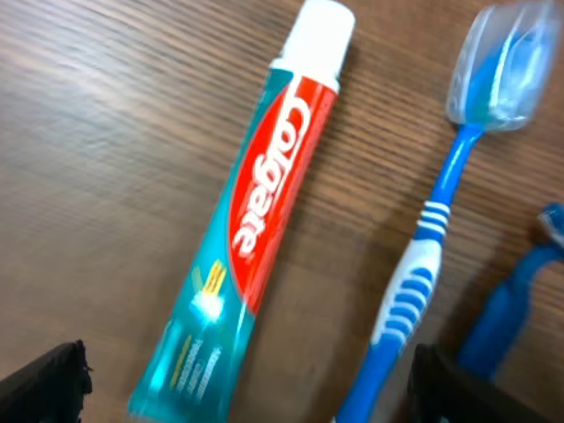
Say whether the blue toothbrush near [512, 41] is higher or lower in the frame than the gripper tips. higher
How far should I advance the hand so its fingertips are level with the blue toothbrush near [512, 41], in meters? 0.055
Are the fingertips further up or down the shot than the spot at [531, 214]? down
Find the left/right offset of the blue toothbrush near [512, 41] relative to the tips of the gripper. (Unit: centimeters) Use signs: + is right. 7.4
